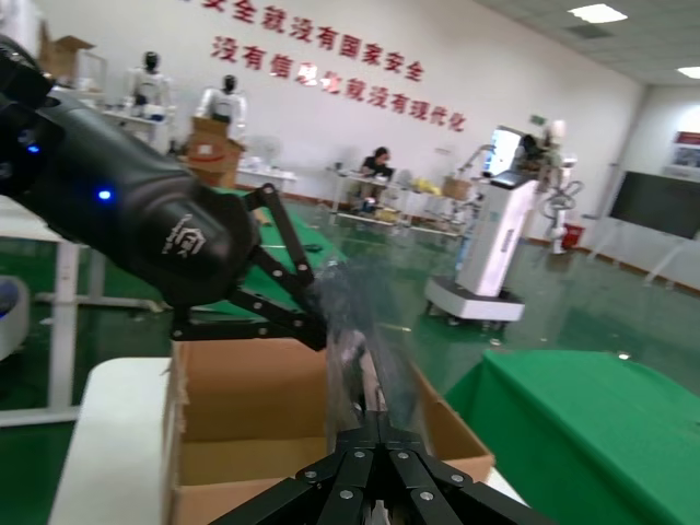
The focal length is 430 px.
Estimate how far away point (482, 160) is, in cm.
676.2
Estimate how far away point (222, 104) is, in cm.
514.3
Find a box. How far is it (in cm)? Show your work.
Location: (212, 152)
Edges: (189, 142), (239, 157)
Span in pixels = sqrt((239 - 189)^2 + (157 - 142)^2) = 52 px
Actual span ≈ 39.6 cm
Distance = focal length * actual span / span in pixels = 430 * 39.6 / 52 = 327.5 cm
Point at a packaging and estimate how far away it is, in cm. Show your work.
Location: (455, 188)
Edges: (442, 185), (468, 191)
Span in pixels = sqrt((468 - 442)^2 + (191 - 185)^2) = 27 px
Actual span ≈ 37.2 cm
Distance = focal length * actual span / span in pixels = 430 * 37.2 / 27 = 592.4 cm
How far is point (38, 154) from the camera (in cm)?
21.6
